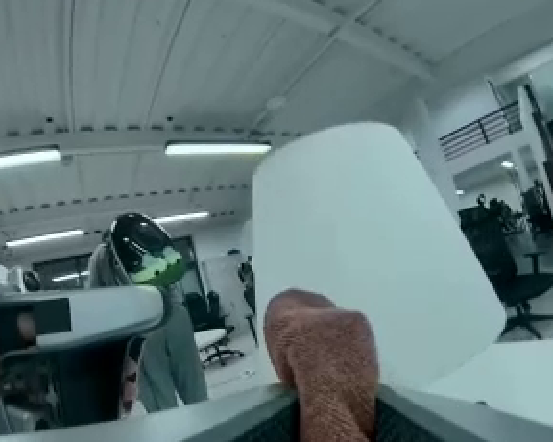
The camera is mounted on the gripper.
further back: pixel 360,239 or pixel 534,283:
pixel 534,283
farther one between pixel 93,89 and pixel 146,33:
pixel 93,89
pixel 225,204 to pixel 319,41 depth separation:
3.0 m
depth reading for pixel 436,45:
2.5 m
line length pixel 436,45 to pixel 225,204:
4.1 m
